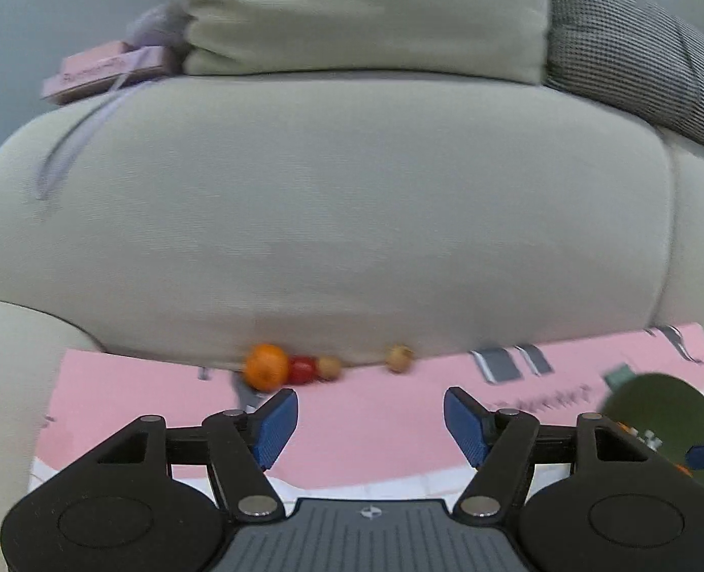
Camera distance of the point at column 234, row 190, in millimeters?
334 mm.

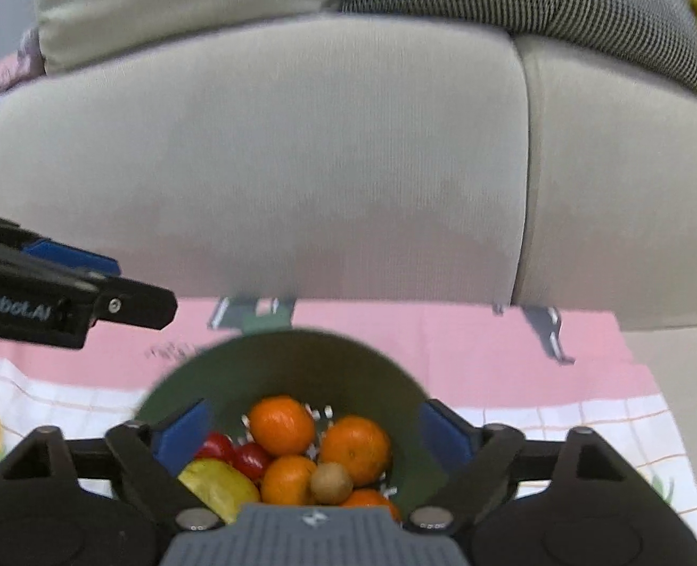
Camera distance of the point at column 421, row 547, in millimeters?
47 mm.

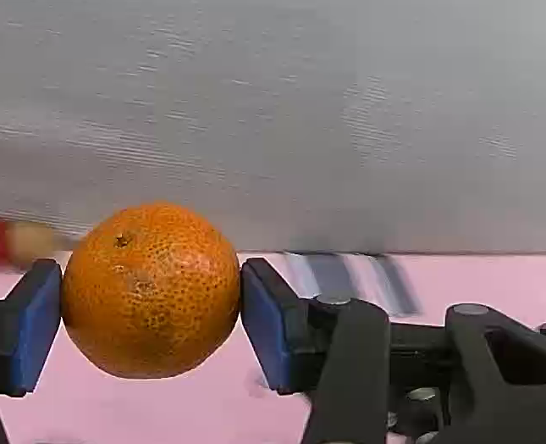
Camera distance of the point at column 201, row 99, in millimeters?
329 mm.

